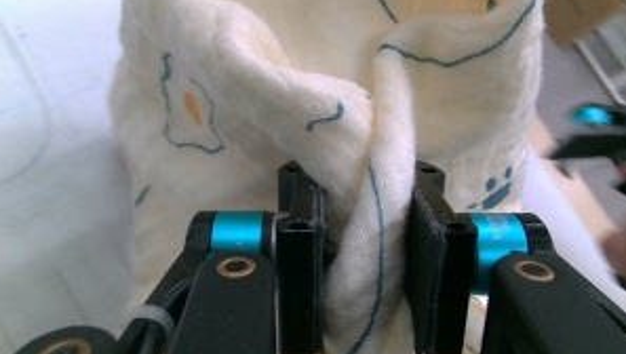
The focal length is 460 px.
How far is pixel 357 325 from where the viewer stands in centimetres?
9.0

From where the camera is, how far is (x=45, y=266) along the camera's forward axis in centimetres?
14.3

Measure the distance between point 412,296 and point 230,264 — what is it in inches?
1.48

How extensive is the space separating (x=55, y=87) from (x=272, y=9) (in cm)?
9.6

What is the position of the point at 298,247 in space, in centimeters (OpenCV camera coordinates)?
(-0.3, 1.2, 7.9)

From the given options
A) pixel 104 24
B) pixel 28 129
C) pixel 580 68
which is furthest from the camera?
pixel 580 68

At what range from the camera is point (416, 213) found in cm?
8.9

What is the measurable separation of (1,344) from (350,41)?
0.427 feet

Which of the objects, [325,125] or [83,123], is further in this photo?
[83,123]

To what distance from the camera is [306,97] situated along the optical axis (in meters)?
0.092

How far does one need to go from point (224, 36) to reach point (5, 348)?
4.28 inches

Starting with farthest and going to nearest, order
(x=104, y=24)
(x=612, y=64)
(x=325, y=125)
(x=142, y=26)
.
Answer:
(x=612, y=64) → (x=104, y=24) → (x=142, y=26) → (x=325, y=125)

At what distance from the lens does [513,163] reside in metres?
0.125

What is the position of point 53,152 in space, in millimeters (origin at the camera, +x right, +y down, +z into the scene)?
(-91, -8, 159)

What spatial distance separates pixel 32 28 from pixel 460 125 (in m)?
0.163

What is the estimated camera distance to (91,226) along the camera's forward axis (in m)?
0.156

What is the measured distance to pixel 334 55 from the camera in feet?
0.415

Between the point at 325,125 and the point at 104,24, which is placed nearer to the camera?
the point at 325,125

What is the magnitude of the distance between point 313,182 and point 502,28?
0.053m

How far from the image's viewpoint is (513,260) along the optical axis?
7.3 cm

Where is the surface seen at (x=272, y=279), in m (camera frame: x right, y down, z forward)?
(-0.006, 0.015, 0.068)

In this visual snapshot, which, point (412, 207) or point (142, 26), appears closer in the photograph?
point (412, 207)

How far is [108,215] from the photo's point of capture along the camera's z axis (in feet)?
0.528
